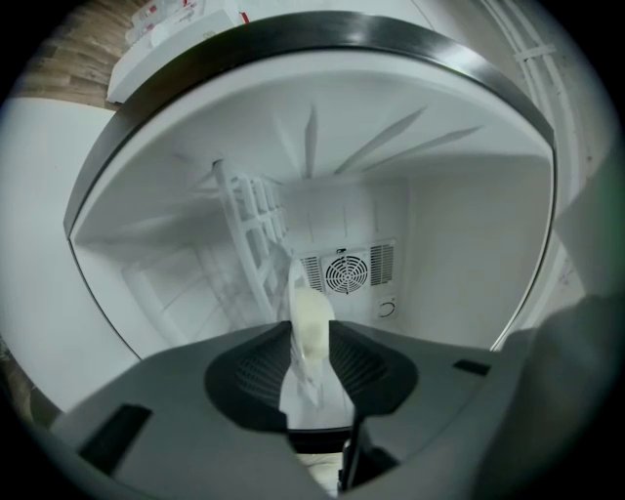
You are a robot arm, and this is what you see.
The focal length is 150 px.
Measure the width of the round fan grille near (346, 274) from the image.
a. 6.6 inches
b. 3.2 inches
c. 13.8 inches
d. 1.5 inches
b
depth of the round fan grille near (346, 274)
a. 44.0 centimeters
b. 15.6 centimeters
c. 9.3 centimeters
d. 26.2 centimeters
d
